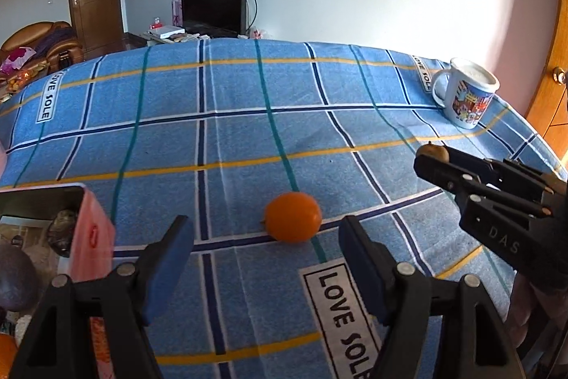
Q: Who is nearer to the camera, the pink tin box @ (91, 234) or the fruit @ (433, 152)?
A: pink tin box
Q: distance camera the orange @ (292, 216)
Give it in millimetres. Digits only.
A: 158
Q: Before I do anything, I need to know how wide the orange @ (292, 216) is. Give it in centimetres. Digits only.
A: 4.0
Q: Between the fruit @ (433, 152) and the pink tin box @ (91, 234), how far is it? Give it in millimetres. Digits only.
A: 242
